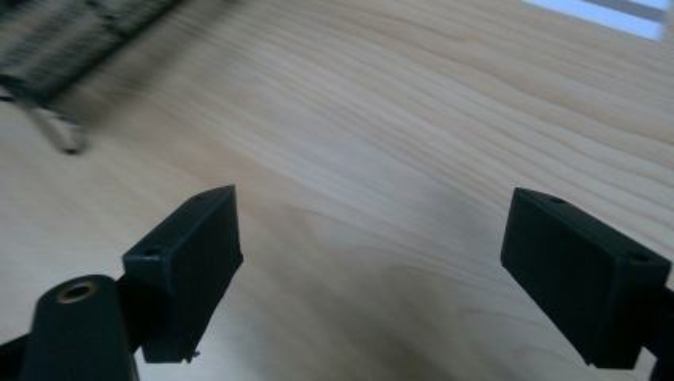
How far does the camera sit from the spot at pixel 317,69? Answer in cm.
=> 18.2 centimetres.
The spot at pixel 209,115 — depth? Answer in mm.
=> 173 millimetres.
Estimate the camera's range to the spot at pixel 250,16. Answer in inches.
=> 8.0 inches.
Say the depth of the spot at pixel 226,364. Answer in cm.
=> 12.3 centimetres.
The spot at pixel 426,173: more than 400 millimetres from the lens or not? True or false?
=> False.
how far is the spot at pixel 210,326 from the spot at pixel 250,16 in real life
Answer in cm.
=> 17.2 centimetres.
